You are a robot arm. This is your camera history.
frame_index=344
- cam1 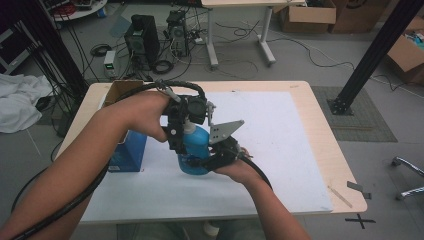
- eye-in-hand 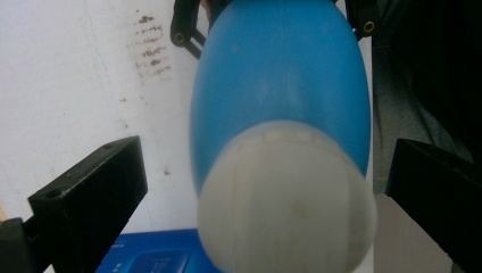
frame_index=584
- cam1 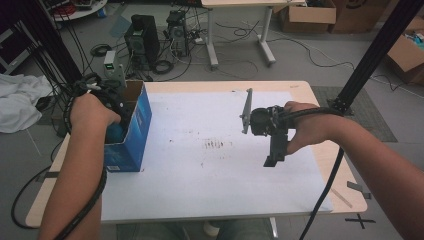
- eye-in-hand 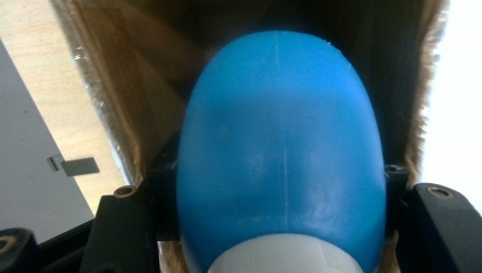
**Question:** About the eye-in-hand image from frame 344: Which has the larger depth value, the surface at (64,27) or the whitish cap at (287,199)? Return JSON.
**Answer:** {"result": "surface at (64,27)"}

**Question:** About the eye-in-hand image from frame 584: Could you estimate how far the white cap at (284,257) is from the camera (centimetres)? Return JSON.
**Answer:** {"result_cm": 5.4}

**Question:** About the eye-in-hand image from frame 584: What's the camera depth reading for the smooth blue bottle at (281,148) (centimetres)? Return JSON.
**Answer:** {"result_cm": 6.5}

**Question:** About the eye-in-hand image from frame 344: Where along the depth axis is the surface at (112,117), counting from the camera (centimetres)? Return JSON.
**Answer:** {"result_cm": 30.0}

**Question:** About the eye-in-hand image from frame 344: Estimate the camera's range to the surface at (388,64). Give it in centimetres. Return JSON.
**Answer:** {"result_cm": 37.8}

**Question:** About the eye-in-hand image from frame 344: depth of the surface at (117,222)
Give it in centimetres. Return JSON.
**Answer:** {"result_cm": 9.5}

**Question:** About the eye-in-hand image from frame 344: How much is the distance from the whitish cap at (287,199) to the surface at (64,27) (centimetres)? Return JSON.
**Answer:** {"result_cm": 33.6}

